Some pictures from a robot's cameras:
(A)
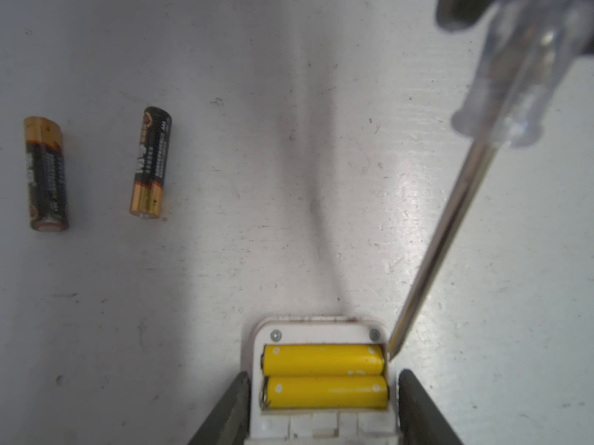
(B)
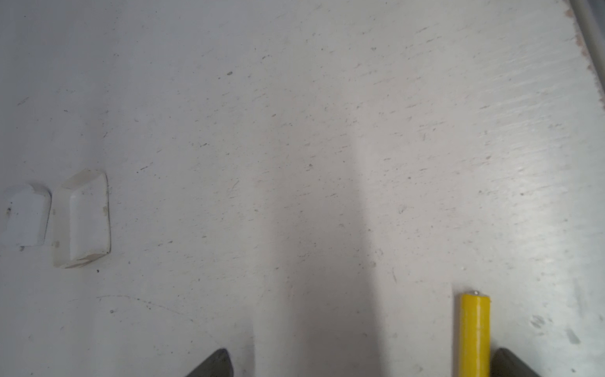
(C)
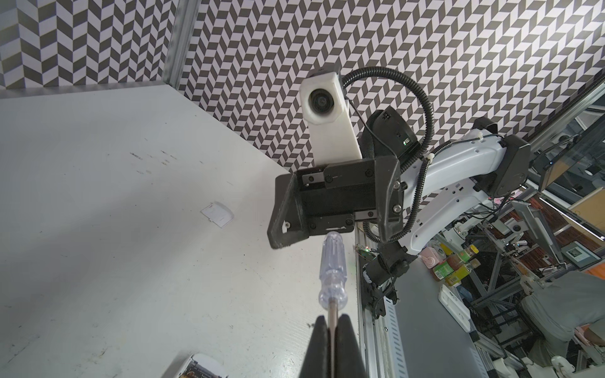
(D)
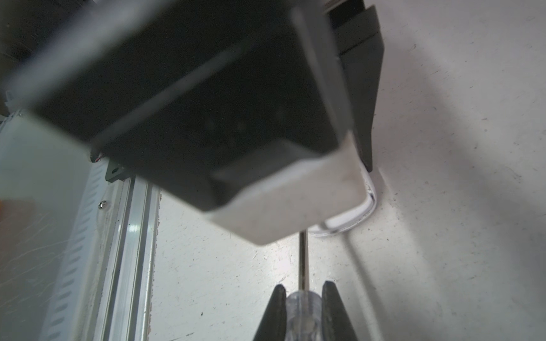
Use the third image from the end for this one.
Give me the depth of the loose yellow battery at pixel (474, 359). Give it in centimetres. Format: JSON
{"value_cm": 7.7}
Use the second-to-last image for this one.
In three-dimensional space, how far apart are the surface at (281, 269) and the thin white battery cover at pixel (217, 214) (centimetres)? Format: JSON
{"value_cm": 16.3}
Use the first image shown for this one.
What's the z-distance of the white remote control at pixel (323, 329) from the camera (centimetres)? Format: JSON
{"value_cm": 8.8}
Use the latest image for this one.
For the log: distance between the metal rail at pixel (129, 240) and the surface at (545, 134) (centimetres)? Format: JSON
{"value_cm": 34.1}
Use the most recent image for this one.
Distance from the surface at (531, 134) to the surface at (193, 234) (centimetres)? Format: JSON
{"value_cm": 25.2}
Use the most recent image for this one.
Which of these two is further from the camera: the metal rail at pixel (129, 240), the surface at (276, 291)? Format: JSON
{"value": "metal rail at pixel (129, 240)"}
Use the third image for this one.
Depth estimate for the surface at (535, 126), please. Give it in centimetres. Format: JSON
{"value_cm": 63.6}
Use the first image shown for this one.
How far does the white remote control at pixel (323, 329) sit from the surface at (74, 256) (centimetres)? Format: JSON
{"value_cm": 10.3}
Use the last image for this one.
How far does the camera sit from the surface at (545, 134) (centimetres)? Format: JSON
{"value_cm": 10.6}
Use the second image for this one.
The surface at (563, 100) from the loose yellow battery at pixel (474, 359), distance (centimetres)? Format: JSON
{"value_cm": 9.8}
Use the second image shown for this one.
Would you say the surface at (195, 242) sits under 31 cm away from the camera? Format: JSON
{"value": true}
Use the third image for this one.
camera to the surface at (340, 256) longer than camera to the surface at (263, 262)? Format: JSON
{"value": false}
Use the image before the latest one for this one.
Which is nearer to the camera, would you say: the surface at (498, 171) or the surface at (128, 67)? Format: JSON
{"value": "surface at (498, 171)"}
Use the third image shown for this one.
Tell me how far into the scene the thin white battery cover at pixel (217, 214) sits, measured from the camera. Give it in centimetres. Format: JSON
{"value_cm": 42.3}
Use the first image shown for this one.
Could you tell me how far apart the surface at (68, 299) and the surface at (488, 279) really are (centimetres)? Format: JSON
{"value_cm": 17.3}
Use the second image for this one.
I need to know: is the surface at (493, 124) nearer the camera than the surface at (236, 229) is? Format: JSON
{"value": true}
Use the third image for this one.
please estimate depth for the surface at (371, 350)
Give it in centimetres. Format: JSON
{"value_cm": 43.6}
